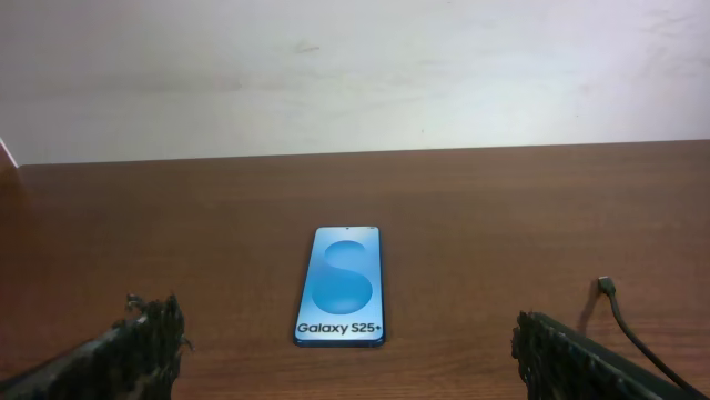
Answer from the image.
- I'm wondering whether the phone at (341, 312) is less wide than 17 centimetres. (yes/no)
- yes
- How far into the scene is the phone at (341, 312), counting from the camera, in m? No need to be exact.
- It's about 0.32 metres away.
